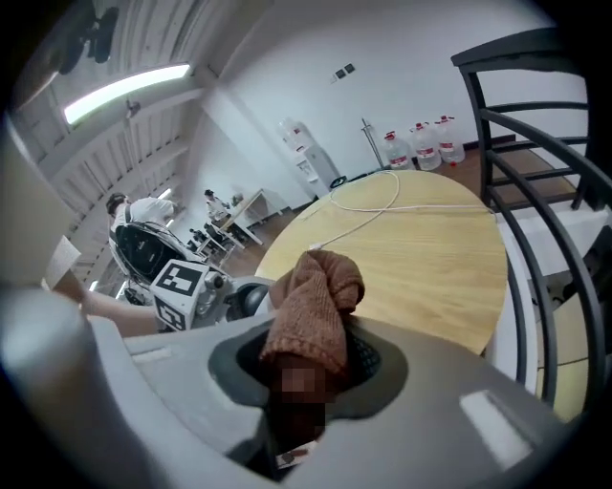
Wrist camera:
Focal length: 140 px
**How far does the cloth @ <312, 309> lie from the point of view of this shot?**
7.9 centimetres

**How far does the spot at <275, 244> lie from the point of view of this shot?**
51.9 centimetres

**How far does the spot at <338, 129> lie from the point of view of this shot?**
150.1 centimetres

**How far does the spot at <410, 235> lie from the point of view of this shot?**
21.7 centimetres

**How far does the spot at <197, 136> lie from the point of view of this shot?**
201.4 centimetres

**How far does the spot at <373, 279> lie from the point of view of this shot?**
21.1 centimetres

